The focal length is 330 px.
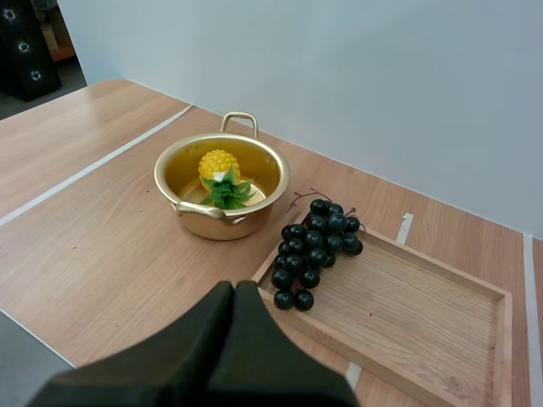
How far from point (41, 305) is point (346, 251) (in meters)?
0.333

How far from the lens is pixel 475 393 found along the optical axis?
0.304m

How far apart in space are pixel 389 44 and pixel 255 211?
0.276 meters

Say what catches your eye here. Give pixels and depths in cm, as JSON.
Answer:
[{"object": "light wood table", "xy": [85, 220], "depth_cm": 42.1}, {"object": "wooden tray", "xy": [425, 305], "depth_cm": 36.7}]

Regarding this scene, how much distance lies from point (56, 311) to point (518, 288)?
20.99 inches

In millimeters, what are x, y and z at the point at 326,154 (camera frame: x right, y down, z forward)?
(91, -91, 573)

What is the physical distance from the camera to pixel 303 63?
491 mm

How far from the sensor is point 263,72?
1.759 feet

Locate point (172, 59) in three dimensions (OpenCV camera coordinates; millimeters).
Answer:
(-190, -277, 615)

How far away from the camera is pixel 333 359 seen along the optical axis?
323 mm

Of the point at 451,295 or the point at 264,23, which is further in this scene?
the point at 264,23

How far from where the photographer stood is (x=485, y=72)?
0.384 meters

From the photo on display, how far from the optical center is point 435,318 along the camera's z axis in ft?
1.170

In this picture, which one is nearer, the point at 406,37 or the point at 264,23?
the point at 406,37

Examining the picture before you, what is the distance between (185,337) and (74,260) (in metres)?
0.373

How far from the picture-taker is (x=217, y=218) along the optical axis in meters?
0.333

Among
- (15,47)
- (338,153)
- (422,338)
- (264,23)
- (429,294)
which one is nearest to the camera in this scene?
(422,338)

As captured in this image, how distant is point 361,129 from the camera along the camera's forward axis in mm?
511
